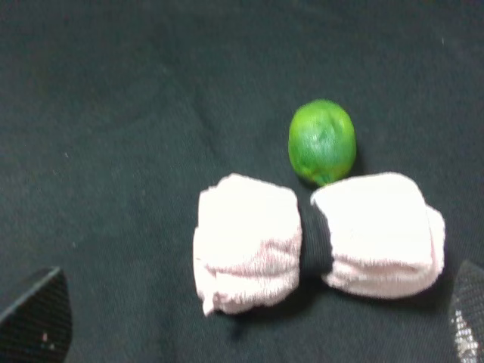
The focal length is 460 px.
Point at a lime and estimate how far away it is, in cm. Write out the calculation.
Position in the image: (321, 145)
Edge pixels: (288, 142), (355, 142)
Apparent size = 355 − 288 = 67 px
True size ≈ 5.8 cm
Depth = focal length × true size ÷ apparent size = 460 × 5.8 ÷ 67 = 39.8 cm
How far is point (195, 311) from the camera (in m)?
0.357
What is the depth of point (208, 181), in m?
0.426
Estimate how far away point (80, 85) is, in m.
0.494
